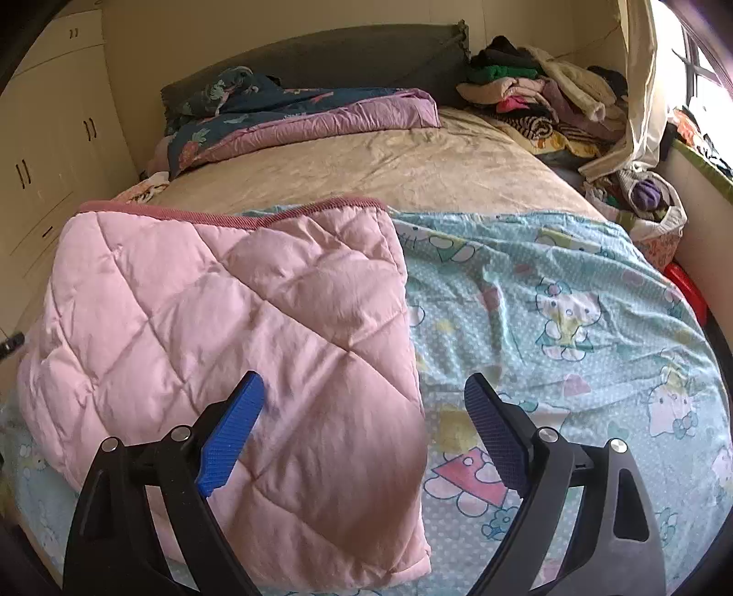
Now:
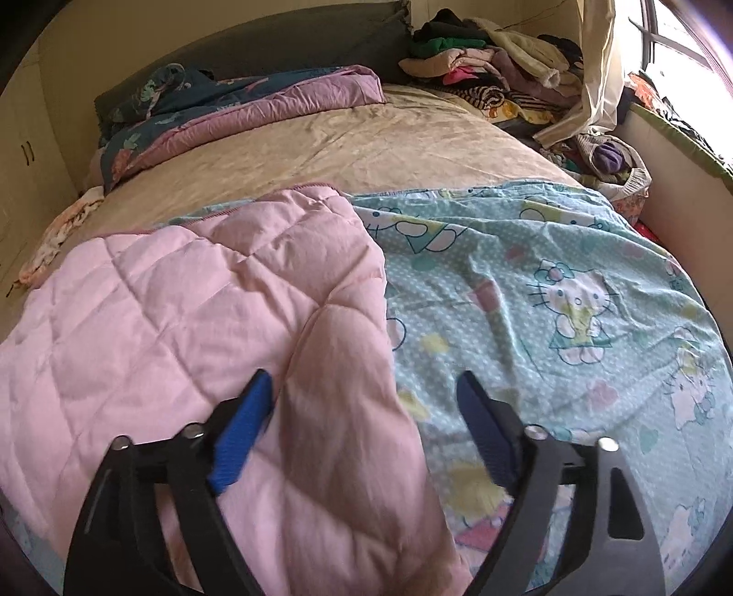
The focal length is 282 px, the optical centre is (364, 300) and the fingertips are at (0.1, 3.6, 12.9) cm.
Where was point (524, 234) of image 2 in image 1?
[530, 255]
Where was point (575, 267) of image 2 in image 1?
[574, 286]
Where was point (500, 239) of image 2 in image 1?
[510, 257]
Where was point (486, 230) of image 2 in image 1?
[500, 249]
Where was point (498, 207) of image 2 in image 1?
[517, 232]
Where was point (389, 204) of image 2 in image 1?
[427, 222]
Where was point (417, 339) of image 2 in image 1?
[432, 321]
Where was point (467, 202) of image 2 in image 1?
[491, 226]
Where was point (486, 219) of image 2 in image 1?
[502, 240]
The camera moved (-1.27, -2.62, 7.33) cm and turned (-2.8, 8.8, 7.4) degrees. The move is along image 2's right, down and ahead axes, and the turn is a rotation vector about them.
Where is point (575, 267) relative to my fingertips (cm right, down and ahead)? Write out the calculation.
In image 1: (574, 286)
Lens distortion: large, but it has little effect on this depth
Without the rotation = (574, 286) rotated by (2.8, -8.8, -7.4) degrees = (510, 252)
Shift in x = 510 - 575 = -65 px
Pixels from centre = 510 - 364 = 146 px
Depth = (focal length * move right - pixels from centre * move ahead) / shift = (282 * (-1.27) - 146 * 7.33) / (-65) = (-358.14 - 1070.18) / (-65) = -1428.32 / (-65) = 22.0 cm
Right of the camera ≈ 20.8 cm
Down from the camera ≈ -3.3 cm
Offset = (right, down, depth) - fingertips = (20.8, -3.3, 22.0) - (0.1, 3.6, 12.9) = (20.7, -6.9, 9.1) cm
If I closed now, would that point be between the fingertips? no
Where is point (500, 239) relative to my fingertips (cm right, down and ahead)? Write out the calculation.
In image 1: (510, 257)
Lens distortion: too large to triangulate
Estimated depth ≈ 23.6 cm
Right of the camera ≈ 12.6 cm
Down from the camera ≈ -5.7 cm
Offset = (right, down, depth) - fingertips = (12.6, -5.7, 23.6) - (0.1, 3.6, 12.9) = (12.5, -9.3, 10.7) cm
If I closed now, would that point be between the fingertips? no
